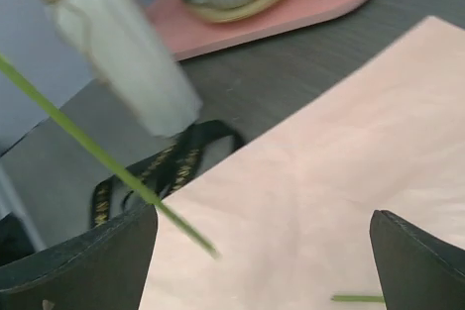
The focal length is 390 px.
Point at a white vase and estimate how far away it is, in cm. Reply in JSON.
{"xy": [93, 10], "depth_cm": 36.5}
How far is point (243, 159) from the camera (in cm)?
45.2
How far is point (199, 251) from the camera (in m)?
0.41
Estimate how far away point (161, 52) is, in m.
0.44
